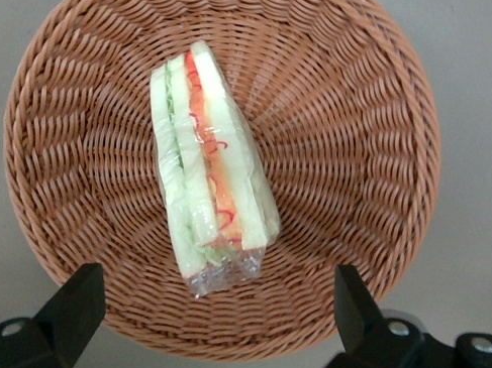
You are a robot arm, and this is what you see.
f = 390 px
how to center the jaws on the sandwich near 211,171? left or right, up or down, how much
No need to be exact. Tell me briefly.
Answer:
Move 9 millimetres left and 29 millimetres up.
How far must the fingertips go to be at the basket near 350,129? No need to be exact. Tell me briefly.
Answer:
Distance is 170 millimetres.
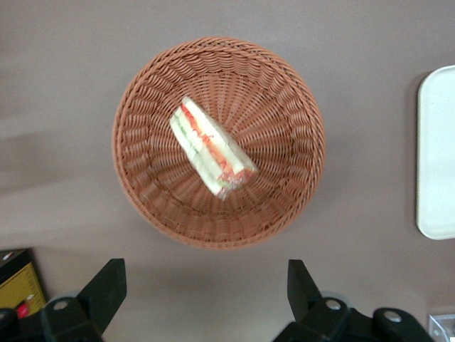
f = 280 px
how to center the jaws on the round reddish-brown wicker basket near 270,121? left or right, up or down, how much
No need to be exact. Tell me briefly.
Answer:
Move 74 millimetres right and 89 millimetres up.
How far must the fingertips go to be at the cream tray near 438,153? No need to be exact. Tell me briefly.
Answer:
Distance is 426 millimetres.
